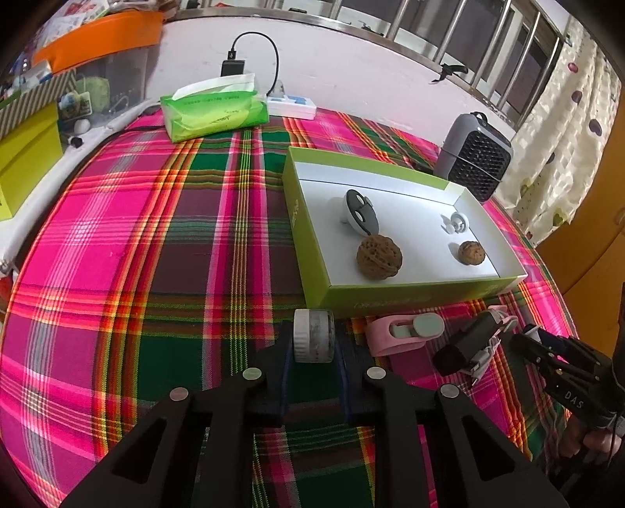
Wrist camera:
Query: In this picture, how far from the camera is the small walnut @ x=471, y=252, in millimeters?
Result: Around 197 mm.
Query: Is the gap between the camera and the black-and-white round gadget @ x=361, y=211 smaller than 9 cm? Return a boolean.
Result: False
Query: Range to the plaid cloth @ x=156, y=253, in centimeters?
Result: Approximately 13.6 cm.
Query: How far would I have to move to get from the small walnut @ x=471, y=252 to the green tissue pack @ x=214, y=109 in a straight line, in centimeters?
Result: Looks like 33.6 cm.
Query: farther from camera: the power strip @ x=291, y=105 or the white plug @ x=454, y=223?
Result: That's the power strip.
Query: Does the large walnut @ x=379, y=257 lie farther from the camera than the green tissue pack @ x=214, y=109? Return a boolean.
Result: False
